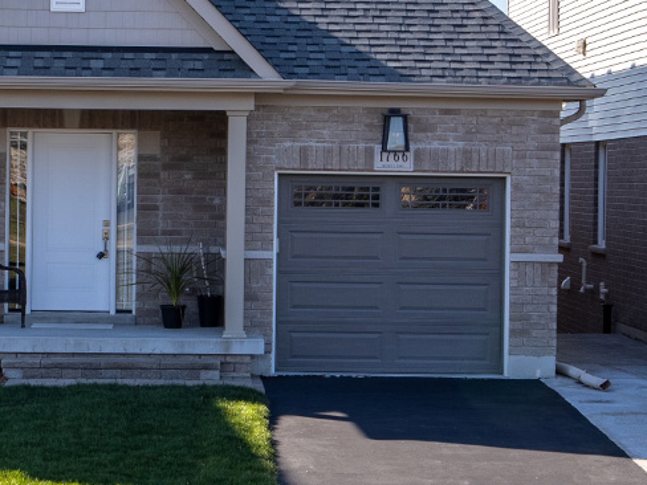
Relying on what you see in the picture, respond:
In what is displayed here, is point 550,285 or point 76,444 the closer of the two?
point 76,444

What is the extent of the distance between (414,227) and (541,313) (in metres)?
1.82

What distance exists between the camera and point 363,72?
14247 millimetres

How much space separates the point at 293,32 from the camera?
14.6 meters

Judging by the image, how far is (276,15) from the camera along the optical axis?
14840 mm

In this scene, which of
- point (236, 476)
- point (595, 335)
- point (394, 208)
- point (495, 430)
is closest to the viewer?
point (236, 476)

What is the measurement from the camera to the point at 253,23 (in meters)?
14.7

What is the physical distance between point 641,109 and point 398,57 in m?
5.01

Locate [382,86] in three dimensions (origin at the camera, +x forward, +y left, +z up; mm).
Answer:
(14053, -674, 1795)

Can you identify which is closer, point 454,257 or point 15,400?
point 15,400

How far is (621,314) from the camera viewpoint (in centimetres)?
1909

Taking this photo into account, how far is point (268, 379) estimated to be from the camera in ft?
47.2

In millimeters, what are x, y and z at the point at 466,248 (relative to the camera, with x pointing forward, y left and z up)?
(14796, -1694, -61)

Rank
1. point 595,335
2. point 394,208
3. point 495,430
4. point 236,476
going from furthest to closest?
point 595,335, point 394,208, point 495,430, point 236,476

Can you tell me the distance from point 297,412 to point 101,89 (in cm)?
413

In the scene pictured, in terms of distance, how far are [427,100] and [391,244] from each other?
5.81 feet

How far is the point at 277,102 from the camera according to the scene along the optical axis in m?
14.3

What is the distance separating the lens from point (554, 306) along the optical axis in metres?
14.5

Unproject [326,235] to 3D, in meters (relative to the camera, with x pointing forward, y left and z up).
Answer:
(14.65, -0.03, 0.09)

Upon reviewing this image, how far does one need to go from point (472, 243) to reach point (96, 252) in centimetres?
457

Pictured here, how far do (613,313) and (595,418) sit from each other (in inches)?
272

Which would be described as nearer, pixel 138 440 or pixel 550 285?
pixel 138 440

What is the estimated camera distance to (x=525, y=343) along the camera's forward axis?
584 inches
